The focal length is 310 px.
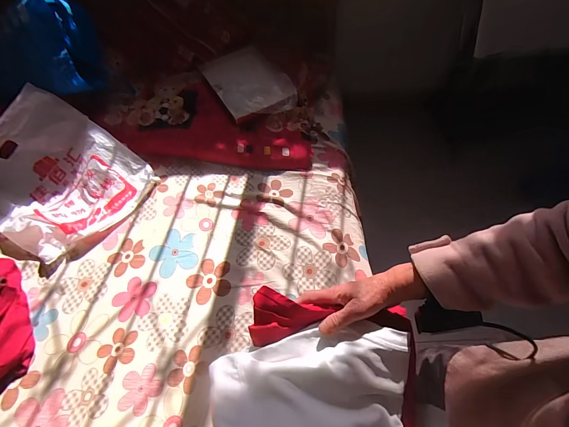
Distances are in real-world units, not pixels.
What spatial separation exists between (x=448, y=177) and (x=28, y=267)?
211.8 cm

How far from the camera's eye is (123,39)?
1084 millimetres

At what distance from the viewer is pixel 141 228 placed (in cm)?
87.5

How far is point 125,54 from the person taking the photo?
108.0 centimetres

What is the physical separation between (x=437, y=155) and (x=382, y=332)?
1.822 meters

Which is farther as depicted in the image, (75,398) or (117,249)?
(117,249)

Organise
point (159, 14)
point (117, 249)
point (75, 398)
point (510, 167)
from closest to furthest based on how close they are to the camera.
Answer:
point (75, 398)
point (117, 249)
point (159, 14)
point (510, 167)

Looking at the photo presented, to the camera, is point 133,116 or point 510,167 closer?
point 133,116

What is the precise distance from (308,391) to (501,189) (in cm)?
204.3

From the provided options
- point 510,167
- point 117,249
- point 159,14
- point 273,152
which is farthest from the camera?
point 510,167

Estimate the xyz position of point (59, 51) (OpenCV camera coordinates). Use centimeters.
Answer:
(-64.6, -46.5, 88.0)

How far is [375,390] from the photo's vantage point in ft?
1.212

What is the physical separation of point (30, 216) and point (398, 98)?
1701 mm

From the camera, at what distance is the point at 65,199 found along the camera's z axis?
932mm

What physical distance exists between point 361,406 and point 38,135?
110.1 centimetres

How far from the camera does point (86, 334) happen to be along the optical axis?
722mm

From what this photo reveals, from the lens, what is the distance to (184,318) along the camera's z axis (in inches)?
28.83

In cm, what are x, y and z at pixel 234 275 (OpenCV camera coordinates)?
(-12.9, 15.8, 78.7)

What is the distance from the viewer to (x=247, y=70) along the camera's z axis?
1.089 m

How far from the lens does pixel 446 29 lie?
1305 mm

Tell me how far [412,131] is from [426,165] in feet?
0.860

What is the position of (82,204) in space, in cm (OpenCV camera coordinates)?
(-60.2, -2.7, 91.6)
